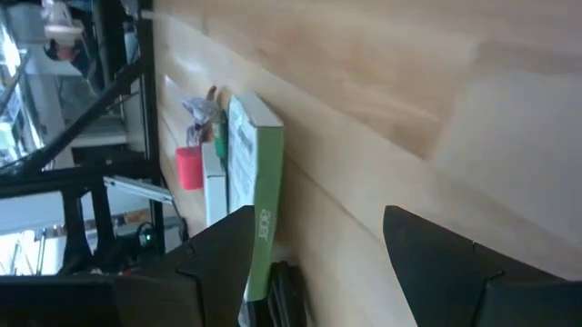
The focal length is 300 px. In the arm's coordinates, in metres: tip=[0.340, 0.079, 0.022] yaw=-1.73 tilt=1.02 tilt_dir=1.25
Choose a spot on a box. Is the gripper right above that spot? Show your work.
Box: pixel (255, 126)
Spot straight below the gripper: (387, 198)
Gap right in the picture ≈ -0.052 m
Gap up in the picture ≈ 0.029 m
Picture right, in the arm's axes = (cos(yaw), sin(yaw)) = (cos(-1.73), sin(-1.73)) = (-0.159, -0.987)
Picture up, in the arm's axes = (-sin(yaw), cos(yaw)) = (0.987, -0.159)
Move = gap right × picture right + gap up × picture up = -0.052 × (-0.159, -0.987) + 0.029 × (0.987, -0.159) = (0.037, 0.047) m
Target = tip + move = (0.340, 0.079) + (0.037, 0.047) = (0.377, 0.126) m
Length of the move = √(0.037² + 0.047²) = 0.060 m
Lined up (within 0.02 m)? 0.060 ≥ 0.02, so no
